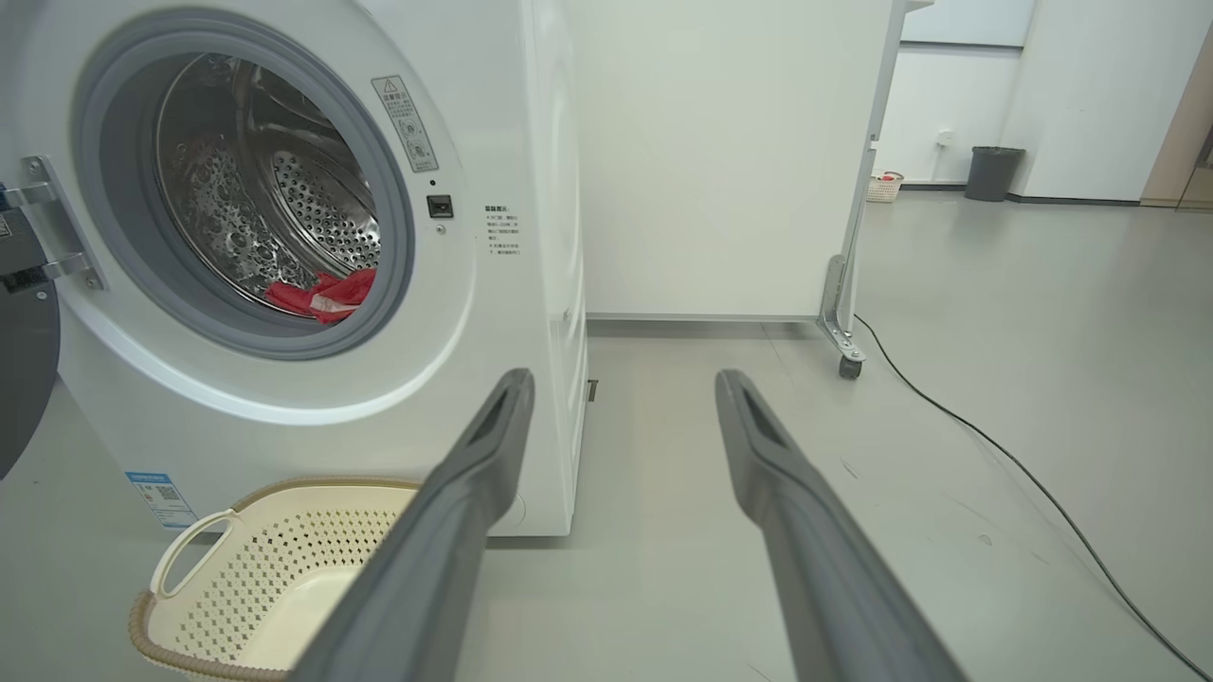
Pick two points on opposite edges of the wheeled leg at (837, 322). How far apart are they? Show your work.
Actual span ≈ 24.2 cm
Edge pixels: (827, 274), (849, 378)
Apparent span = √((849 − 827)² + (378 − 274)²) = 106 px
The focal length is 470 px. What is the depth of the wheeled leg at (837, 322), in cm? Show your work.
Distance = focal length × actual span / apparent span = 470 × 24.2 / 106 = 107.3 cm
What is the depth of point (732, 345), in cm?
113.8
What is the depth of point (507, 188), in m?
0.40
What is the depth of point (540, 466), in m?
0.55
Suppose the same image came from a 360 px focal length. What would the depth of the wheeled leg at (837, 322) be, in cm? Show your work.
Distance = focal length × actual span / apparent span = 360 × 24.2 / 106 = 82.2 cm
